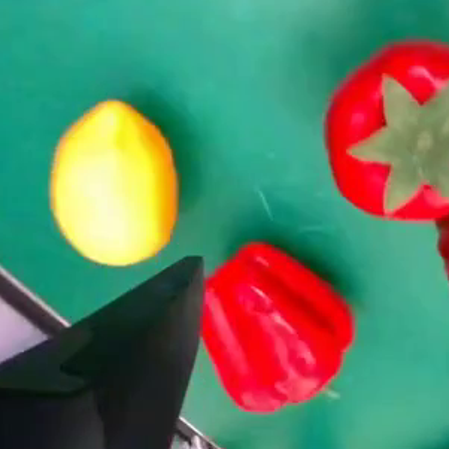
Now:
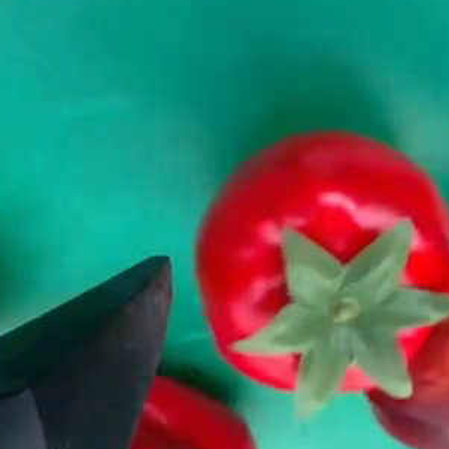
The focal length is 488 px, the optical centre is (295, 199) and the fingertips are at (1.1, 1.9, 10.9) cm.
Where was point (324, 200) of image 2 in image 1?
[412, 70]
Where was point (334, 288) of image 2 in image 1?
[416, 122]
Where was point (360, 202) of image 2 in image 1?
[436, 74]
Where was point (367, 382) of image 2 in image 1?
[437, 202]
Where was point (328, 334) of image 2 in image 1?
[411, 156]
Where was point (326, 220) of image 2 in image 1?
[412, 82]
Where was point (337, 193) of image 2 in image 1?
[421, 67]
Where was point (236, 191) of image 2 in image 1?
[356, 77]
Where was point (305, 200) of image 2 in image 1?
[399, 69]
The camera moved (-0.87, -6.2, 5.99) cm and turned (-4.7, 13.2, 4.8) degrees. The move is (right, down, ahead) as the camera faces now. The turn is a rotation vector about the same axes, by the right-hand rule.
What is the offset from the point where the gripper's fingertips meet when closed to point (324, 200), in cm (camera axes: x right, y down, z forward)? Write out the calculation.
Same point in image 1: (412, 70)
Lens distortion: small
Corrected for the turn = (412, 70) rotated by (4.7, -13.2, -4.8) degrees = (286, 25)
Disparity in y = 25 − 200 = -175 px
Pixels from centre = 25 − 199 = -174 px
Depth = (focal length × move down − pixels from centre × move ahead) / disparity = (488 × (-6.2) − (-174) × 5.99) / (-175) = (-3025.6 − (-1042.26)) / (-175) = -1983.34 / (-175) = 11.3 cm
Right of the camera = (x − centre x) × depth / focal length = (324 − 295) × 11.3 / 488 = 0.7 cm
Down from the camera = (y − centre y) × depth / focal length = (200 − 199) × 11.3 / 488 = 0.0 cm
From the fingertips = (right, down, depth) − fingertips = (0.7, 0.0, 11.3) − (1.1, 1.9, 10.9) = (-0.4, -1.9, 0.4) cm
Would closing now pinch that exact spot? maybe
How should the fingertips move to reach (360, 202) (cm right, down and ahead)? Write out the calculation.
Same point in image 1: (436, 74)
Lens distortion: small
Corrected for the turn = (436, 74) rotated by (4.7, -13.2, -4.8) degrees = (310, 29)
Disparity in y = 29 − 202 = -173 px
Pixels from centre = 29 − 199 = -170 px
Depth = (focal length × move down − pixels from centre × move ahead) / disparity = (488 × (-6.2) − (-170) × 5.99) / (-173) = (-3025.6 − (-1018.3)) / (-173) = -2007.3 / (-173) = 11.6 cm
Right of the camera = (x − centre x) × depth / focal length = (360 − 295) × 11.6 / 488 = 1.5 cm
Down from the camera = (y − centre y) × depth / focal length = (202 − 199) × 11.6 / 488 = 0.1 cm
From the fingertips = (right, down, depth) − fingertips = (1.5, 0.1, 11.6) − (1.1, 1.9, 10.9) = (0.4, -1.8, 0.7) cm
Would closing now pinch that exact spot? maybe
